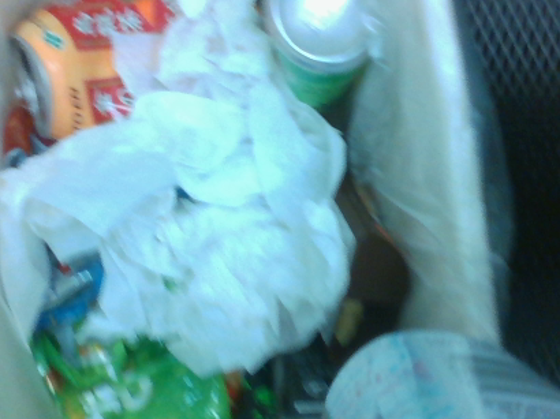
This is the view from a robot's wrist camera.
The spot at (107, 232) is how far from the spot at (443, 174)? Use millimeters.
Answer:
169 mm.
Can you estimate how far the spot at (465, 279) is from the spot at (239, 18)? Use millimeters.
Answer:
179 mm.
What depth would a depth sensor at the camera report for the spot at (358, 287)? Use millimeters.
Answer:
425 mm.
Depth estimate for the spot at (165, 109), please. Use millimeters.
Answer:
428 mm.
the camera and the spot at (107, 232) less than 200 mm apart?
Answer:
No.
How far does the spot at (88, 8) lie from the point of view of this shot? Use millimeters.
Answer:
444 mm.
Check which of the spot at (239, 18) and the spot at (465, 279) is farther from the camera.
Answer:
The spot at (239, 18).
